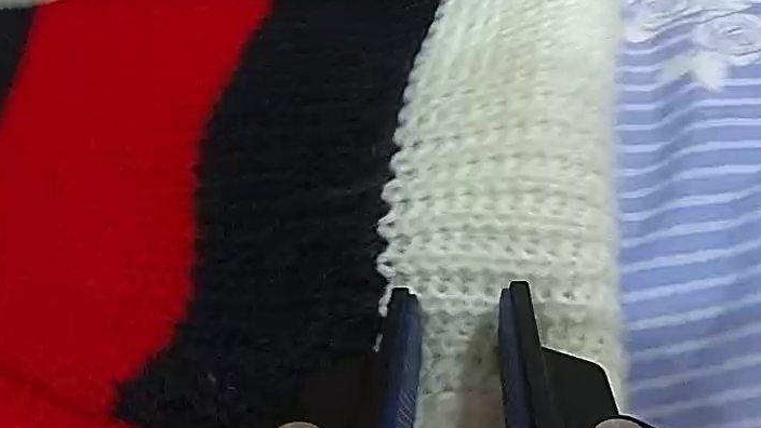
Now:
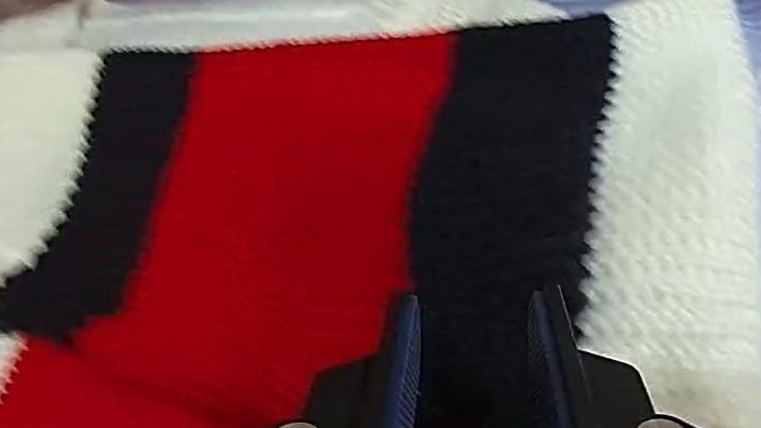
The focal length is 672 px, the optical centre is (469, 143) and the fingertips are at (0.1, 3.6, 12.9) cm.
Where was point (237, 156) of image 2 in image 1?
[55, 105]
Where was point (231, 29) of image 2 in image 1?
out of view
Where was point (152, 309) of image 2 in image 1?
out of view
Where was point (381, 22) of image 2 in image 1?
out of view
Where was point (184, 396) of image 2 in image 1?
out of view
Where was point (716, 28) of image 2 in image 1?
out of view
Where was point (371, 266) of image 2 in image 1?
[171, 211]
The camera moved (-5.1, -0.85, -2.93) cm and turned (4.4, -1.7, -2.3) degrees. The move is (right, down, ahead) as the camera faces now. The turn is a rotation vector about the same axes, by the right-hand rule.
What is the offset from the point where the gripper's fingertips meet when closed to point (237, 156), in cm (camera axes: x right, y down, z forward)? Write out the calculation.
Same point in image 1: (55, 105)
Lens distortion: too large to triangulate
Depth ≈ 22.6 cm
Right of the camera ≈ -8.2 cm
Down from the camera ≈ 0.5 cm
From the fingertips = (right, down, depth) - fingertips = (-8.2, 0.5, 22.6) - (0.1, 3.6, 12.9) = (-8.3, -3.1, 9.7) cm
Between the fingers? no
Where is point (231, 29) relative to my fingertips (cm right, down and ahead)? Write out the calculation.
Same point in image 1: out of view, so can't triangulate
Depth ≈ 33.8 cm
Right of the camera ≈ -12.7 cm
Down from the camera ≈ -6.1 cm
From the fingertips = (right, down, depth) - fingertips = (-12.7, -6.1, 33.8) - (0.1, 3.6, 12.9) = (-12.8, -9.7, 20.9) cm
Between the fingers? no
